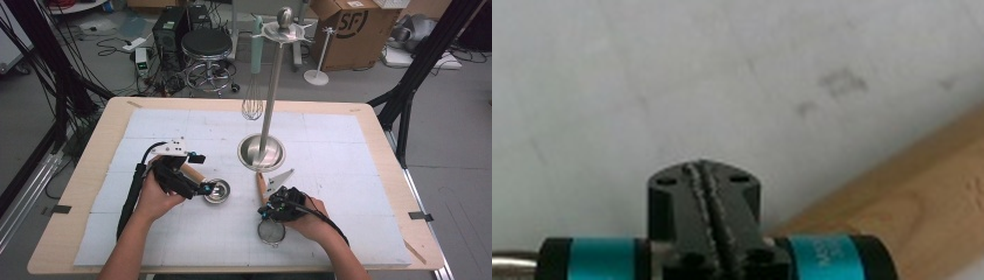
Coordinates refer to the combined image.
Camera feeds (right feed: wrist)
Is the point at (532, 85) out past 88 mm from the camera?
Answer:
yep
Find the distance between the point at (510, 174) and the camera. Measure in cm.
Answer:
~11.8 cm
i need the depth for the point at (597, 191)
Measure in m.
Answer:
~0.118 m
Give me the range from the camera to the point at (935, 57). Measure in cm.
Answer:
~13.5 cm
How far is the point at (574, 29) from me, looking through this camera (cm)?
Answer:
~13.1 cm
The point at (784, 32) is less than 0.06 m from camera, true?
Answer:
nope
